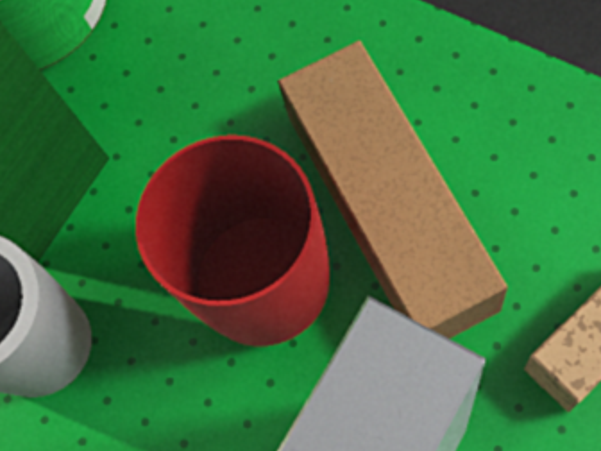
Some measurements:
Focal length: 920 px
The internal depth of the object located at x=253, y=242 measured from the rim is 2.4in.
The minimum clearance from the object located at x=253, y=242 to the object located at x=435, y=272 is 0.4in.
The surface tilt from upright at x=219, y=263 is 90 degrees.
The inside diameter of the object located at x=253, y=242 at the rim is 2.0in.
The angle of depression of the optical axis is 68 degrees.
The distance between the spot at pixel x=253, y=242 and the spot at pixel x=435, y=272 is 2.9in.
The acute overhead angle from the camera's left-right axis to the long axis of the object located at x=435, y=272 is 64 degrees.
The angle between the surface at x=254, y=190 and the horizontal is 87 degrees.
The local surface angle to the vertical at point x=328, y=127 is 90 degrees.
